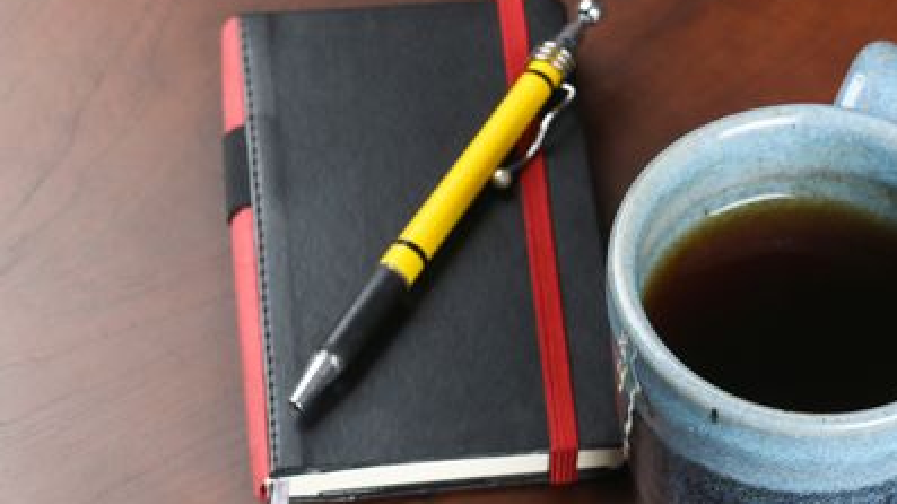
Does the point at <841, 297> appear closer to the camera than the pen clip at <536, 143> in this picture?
Yes

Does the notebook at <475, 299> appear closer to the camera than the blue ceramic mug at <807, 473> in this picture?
No

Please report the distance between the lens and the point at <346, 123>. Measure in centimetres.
About 65.5 centimetres

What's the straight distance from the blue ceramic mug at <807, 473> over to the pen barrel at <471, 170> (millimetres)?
About 165 millimetres

